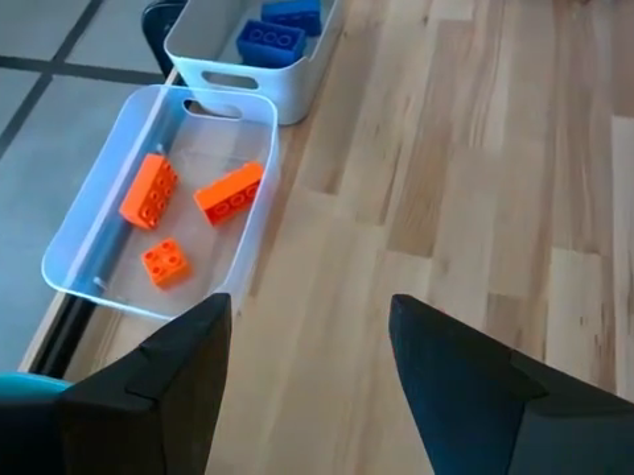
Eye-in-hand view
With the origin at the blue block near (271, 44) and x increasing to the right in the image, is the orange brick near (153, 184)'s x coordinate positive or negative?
negative
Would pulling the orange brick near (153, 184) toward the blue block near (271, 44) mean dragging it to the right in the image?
yes
